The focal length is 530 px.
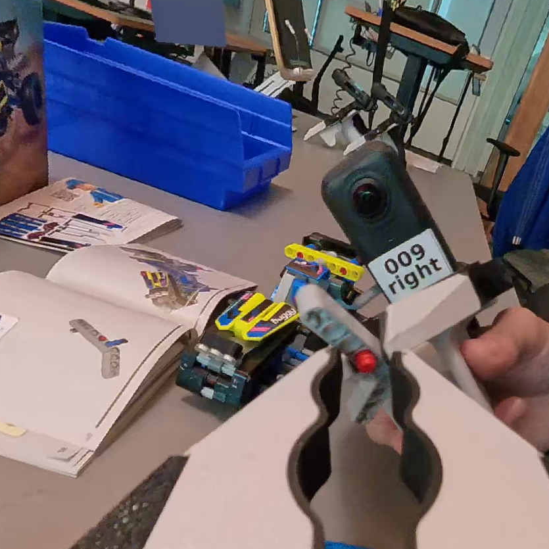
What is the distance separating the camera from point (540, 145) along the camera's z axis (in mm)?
2669

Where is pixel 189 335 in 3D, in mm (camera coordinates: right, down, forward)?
(-51, 41, 348)

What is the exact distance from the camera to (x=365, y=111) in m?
1.454

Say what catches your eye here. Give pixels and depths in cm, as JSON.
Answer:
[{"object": "red pin", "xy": [363, 361], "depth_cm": 14.7}, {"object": "open white instruction booklet", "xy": [24, 354], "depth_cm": 28.4}, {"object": "long blue plastic storage bin", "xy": [175, 122], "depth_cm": 61.1}]

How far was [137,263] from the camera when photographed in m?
0.403

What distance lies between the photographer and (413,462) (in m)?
0.099

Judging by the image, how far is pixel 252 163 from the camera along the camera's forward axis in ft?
2.106

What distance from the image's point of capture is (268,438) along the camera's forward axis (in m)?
0.097

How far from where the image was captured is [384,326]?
0.527 ft

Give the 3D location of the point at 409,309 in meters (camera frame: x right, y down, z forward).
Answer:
(0.045, 0.011, 0.171)

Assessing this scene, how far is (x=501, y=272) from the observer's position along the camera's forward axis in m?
0.223
